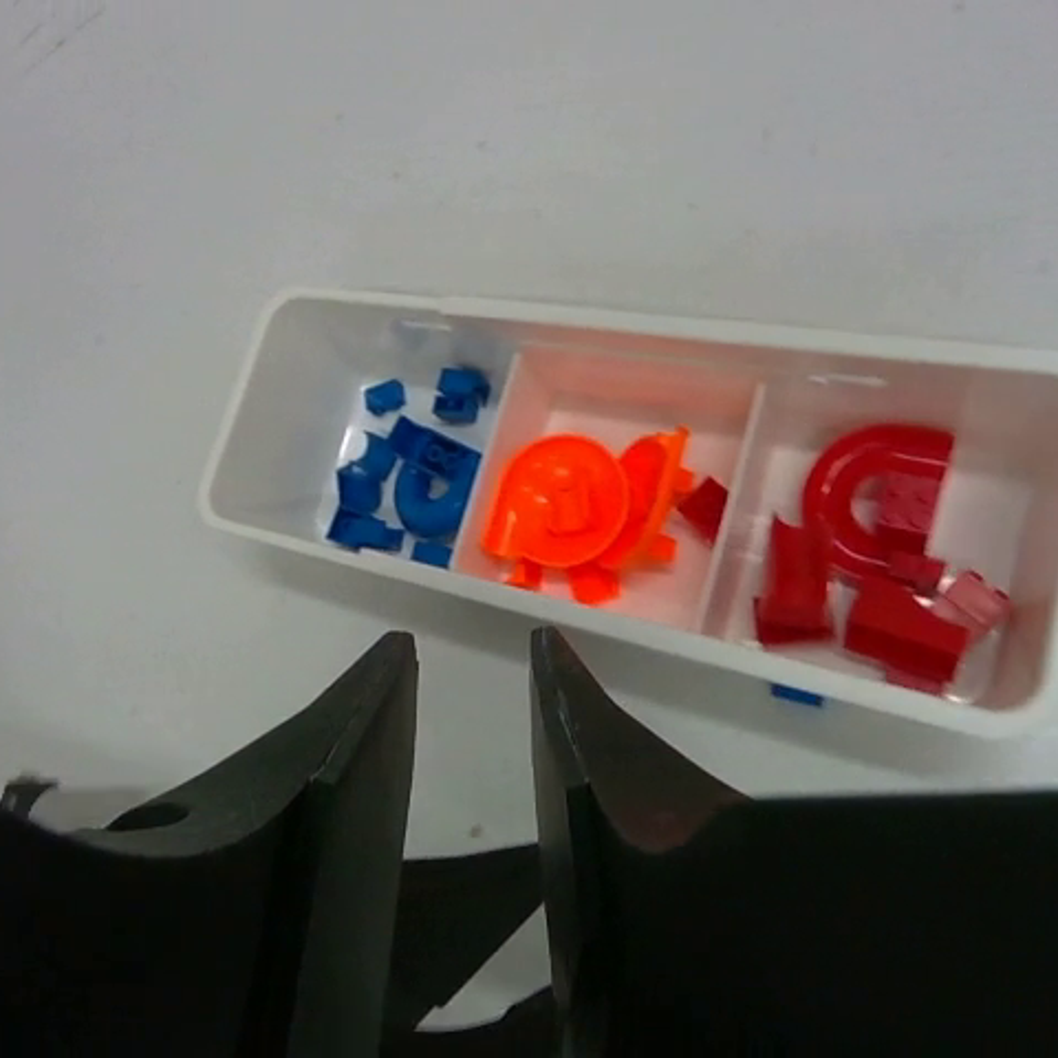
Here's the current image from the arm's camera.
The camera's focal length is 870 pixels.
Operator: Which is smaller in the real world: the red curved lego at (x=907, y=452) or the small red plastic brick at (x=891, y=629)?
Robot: the small red plastic brick
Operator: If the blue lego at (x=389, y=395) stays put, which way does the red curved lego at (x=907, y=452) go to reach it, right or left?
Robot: left
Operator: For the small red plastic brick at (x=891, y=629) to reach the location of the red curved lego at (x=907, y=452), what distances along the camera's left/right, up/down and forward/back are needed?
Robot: right 0.5 in, up 2.0 in, forward 0.6 in
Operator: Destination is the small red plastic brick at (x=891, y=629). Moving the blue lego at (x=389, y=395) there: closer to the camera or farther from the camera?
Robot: closer
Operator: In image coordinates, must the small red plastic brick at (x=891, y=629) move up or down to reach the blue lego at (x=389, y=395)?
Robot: up
